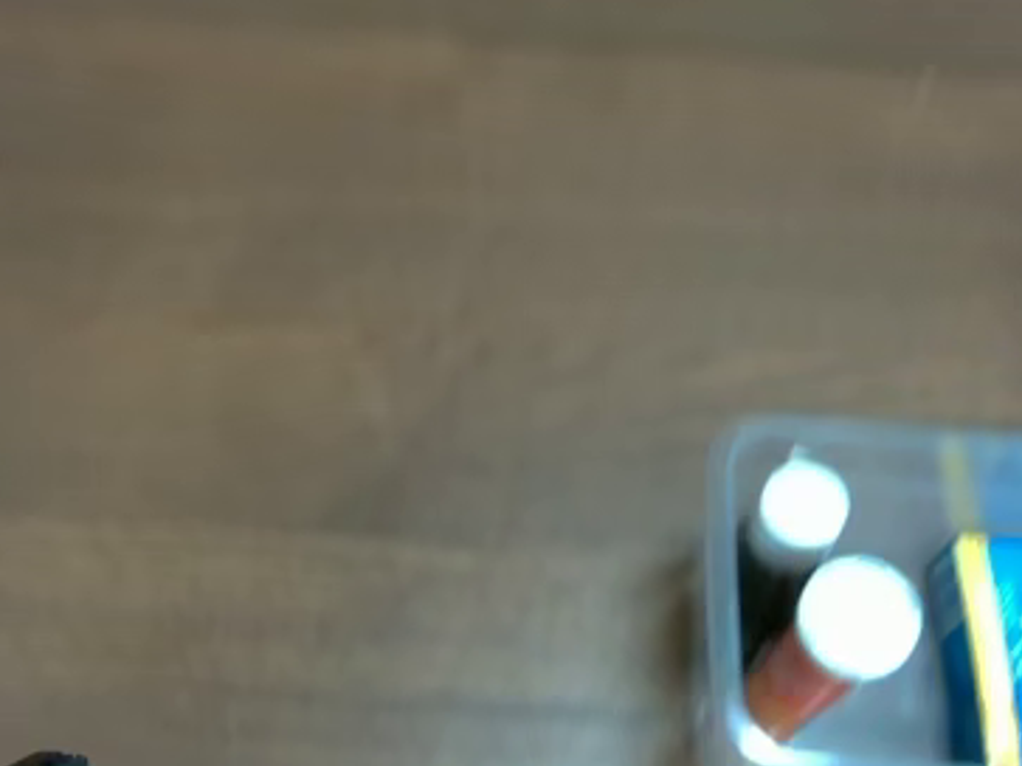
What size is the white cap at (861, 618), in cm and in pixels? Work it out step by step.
Real size ~ 3.4 cm
Edges: (803, 589), (914, 645)
Apparent size = sqrt((914 - 803)**2 + (645 - 589)**2) = 124 px
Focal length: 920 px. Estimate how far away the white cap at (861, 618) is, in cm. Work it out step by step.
Depth = focal length * real size / apparent size = 920 * 3.4 / 124 = 25.2 cm
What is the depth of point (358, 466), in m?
0.442
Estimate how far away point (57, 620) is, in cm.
39.8
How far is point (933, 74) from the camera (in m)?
0.605
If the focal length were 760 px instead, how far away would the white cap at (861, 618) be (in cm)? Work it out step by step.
Depth = focal length * real size / apparent size = 760 * 3.4 / 124 = 20.8 cm
